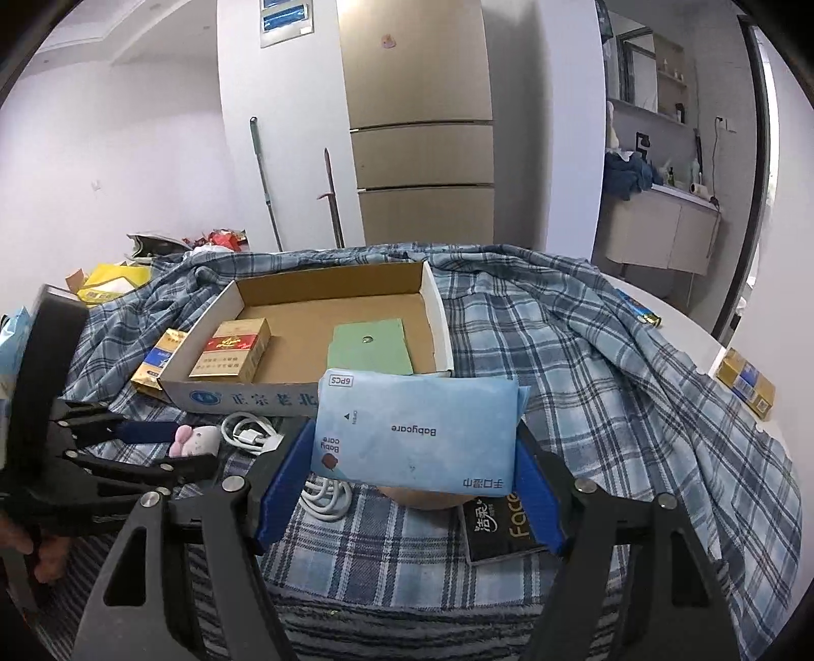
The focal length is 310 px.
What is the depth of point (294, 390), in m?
0.20
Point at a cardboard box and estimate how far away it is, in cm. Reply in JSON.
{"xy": [300, 306], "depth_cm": 36.1}
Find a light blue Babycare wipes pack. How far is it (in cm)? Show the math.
Pixel: (385, 430)
Opposite edges: (414, 489), (424, 376)
Span in the image = sqrt((424 - 414)^2 + (489 - 376)^2) = 113 px
True span: about 4.2 cm
Distance = focal length * true span / span in the image = 310 * 4.2 / 113 = 11.5 cm
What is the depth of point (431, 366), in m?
0.27
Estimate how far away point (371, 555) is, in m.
0.14
